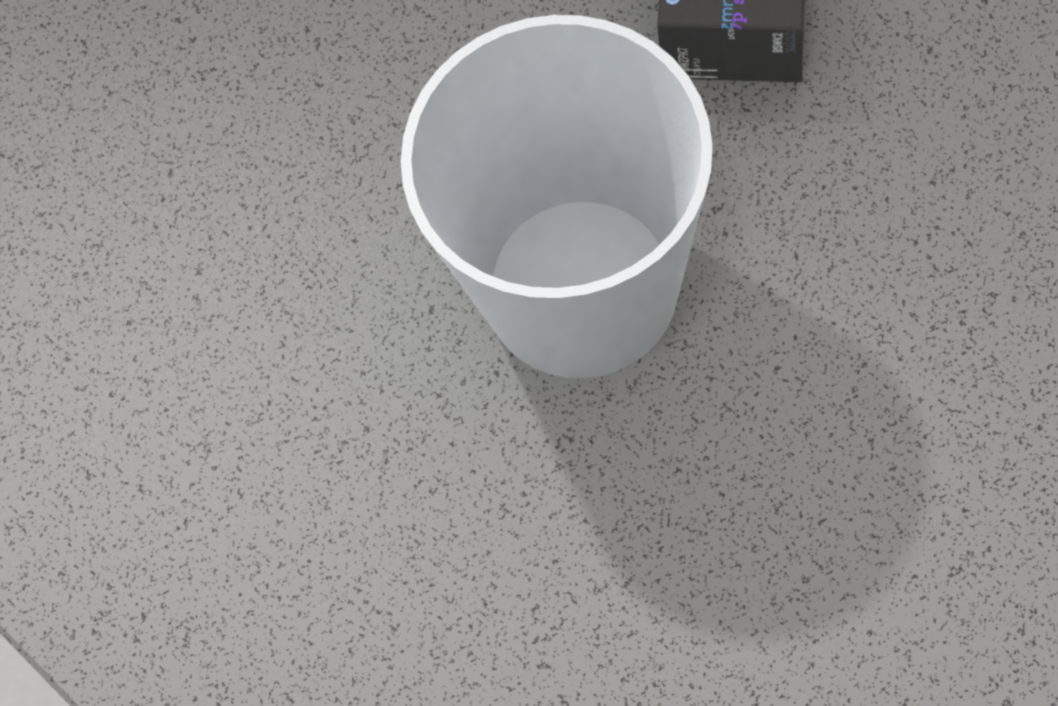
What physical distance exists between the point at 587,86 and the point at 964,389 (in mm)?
155

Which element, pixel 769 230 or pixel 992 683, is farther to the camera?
pixel 769 230

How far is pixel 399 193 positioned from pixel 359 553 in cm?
12.5

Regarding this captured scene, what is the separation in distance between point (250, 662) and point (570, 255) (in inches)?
6.61

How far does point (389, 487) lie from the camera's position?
836 millimetres

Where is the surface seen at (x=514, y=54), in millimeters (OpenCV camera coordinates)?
(-4, -90, 785)

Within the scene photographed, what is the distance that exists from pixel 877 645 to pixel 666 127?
17.2 centimetres

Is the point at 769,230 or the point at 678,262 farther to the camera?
the point at 769,230

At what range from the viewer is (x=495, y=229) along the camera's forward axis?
0.848 m

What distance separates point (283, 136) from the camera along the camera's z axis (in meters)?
0.885

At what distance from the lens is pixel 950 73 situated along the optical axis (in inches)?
34.26

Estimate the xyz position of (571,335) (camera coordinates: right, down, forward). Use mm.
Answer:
(13, -5, 787)

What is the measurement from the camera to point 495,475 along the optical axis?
834 mm

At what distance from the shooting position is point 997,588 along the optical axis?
806 millimetres

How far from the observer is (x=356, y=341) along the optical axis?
85.5 centimetres

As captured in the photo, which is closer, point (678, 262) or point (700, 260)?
point (678, 262)

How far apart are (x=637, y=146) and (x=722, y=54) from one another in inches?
2.35

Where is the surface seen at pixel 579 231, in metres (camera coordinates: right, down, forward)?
(0.017, -0.040, 0.857)

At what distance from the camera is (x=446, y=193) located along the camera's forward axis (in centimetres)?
80.1

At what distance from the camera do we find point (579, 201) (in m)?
0.861
